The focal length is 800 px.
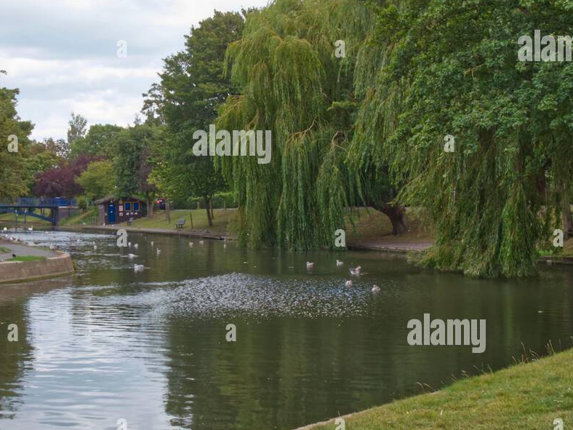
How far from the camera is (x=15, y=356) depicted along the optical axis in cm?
1361

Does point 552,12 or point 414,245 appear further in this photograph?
point 414,245

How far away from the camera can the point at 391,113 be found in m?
30.8

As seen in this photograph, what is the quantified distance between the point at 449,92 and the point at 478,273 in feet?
33.7

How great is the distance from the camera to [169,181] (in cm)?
7207

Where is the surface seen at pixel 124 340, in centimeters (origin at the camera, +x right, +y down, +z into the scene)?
(-312, 242, 1544)

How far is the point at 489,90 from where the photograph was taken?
16.9 meters

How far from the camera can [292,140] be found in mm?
38703

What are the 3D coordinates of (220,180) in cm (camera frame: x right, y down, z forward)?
(-530, -281, 6442)

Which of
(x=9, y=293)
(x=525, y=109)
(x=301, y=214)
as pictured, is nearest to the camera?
(x=525, y=109)

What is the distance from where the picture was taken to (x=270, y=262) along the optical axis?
3510 cm

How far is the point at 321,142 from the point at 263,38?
6.31 metres

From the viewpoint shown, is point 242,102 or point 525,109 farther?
point 242,102

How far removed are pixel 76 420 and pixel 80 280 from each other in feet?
58.8

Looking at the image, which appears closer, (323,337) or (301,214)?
(323,337)

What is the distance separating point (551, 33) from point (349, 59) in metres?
21.5

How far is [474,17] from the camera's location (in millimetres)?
17798

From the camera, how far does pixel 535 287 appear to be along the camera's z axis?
79.8 ft

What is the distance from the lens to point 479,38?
17.7 meters

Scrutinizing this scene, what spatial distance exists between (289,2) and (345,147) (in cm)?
945

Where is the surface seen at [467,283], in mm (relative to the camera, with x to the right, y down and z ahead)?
(5612, 2109, 25517)

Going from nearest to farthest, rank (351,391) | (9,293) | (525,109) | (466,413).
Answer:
1. (466,413)
2. (351,391)
3. (525,109)
4. (9,293)

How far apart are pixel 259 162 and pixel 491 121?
2488 centimetres
